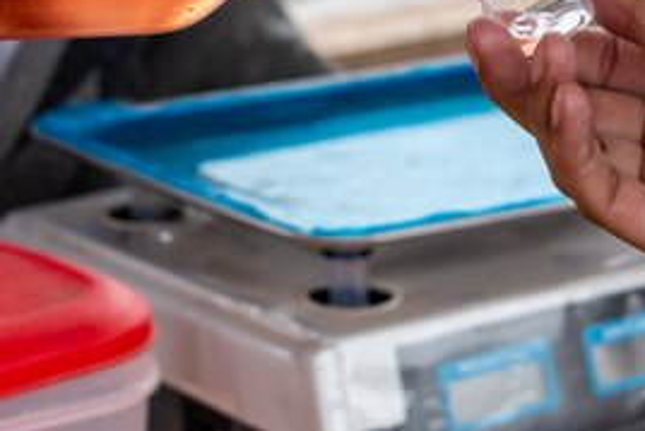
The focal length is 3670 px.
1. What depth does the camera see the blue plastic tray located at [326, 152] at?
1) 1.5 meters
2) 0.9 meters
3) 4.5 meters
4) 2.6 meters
1)
